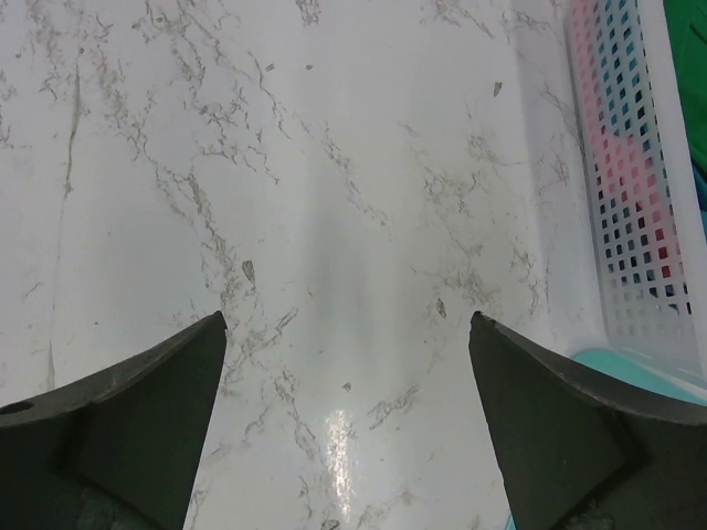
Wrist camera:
what is distance of the white perforated plastic basket at (630, 221) to the camera
(in cm) Number only.
Answer: 26.5
depth from camera for the surface at (689, 183)
(in cm) Number only.
Answer: 21.0
How far is the surface at (679, 409) from me, looking through this camera (cm)? Number only.
Answer: 7.2
Using depth, how far is the surface at (679, 409) from the white perforated plastic basket at (630, 221) (cm)? Number only.
Answer: 23.2
How far from the camera would you say the surface at (610, 306) is (cm)? Number only.
Answer: 29.8
What's the camera depth reading for the surface at (386, 317) (cm)? Number only.
Answer: 28.2
how far away is the surface at (137, 137) from the surface at (363, 437)
(in cm) Number only.
Answer: 23.9
